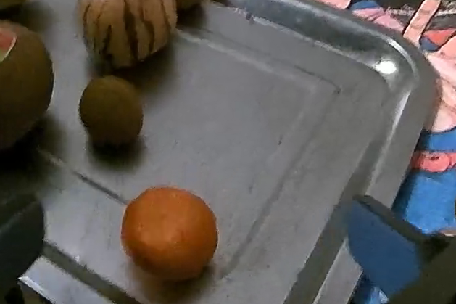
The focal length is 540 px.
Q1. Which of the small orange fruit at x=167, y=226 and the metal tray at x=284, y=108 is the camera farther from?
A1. metal tray

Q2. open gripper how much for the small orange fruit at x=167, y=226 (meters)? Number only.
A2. 0.034

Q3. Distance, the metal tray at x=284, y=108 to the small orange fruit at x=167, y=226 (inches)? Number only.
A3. 3.9

